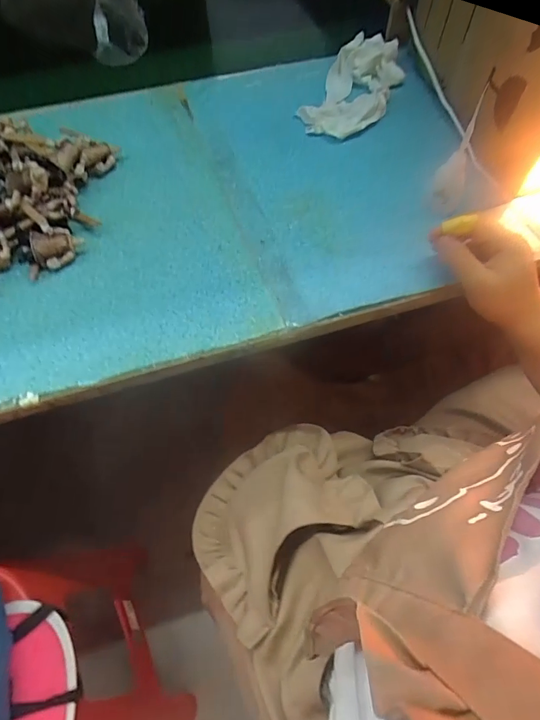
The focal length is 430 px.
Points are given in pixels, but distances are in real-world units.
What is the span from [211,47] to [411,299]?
51.8 centimetres

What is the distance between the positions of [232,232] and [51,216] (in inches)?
7.27

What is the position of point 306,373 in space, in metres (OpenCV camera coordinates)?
(0.054, 0.021, 0.640)

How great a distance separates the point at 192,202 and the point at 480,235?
0.29m

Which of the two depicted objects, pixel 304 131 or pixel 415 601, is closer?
pixel 415 601

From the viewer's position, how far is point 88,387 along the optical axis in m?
0.38

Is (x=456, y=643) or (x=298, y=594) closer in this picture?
(x=456, y=643)

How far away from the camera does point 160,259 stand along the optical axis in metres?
0.44

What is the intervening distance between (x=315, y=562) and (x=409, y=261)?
0.30 metres

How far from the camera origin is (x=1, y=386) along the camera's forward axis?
1.226ft

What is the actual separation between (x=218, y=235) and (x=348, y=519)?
0.31 meters

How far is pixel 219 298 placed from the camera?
0.42 m

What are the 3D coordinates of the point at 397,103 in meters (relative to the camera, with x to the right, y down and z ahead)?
(0.163, -0.328, 0.548)

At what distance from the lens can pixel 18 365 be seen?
0.38 meters

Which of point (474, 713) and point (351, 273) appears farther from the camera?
point (351, 273)

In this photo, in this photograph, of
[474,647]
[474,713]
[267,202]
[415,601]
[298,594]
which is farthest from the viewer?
[267,202]

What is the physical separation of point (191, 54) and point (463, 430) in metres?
0.65

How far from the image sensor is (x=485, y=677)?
133mm

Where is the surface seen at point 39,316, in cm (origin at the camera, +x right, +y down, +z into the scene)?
(-21.9, -4.1, 40.7)

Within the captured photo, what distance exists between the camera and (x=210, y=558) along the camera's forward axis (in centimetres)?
44.0

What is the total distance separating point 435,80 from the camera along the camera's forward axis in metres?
0.56

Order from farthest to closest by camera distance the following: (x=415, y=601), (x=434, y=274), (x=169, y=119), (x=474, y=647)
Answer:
(x=169, y=119) → (x=434, y=274) → (x=415, y=601) → (x=474, y=647)

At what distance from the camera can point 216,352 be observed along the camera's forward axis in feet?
1.29
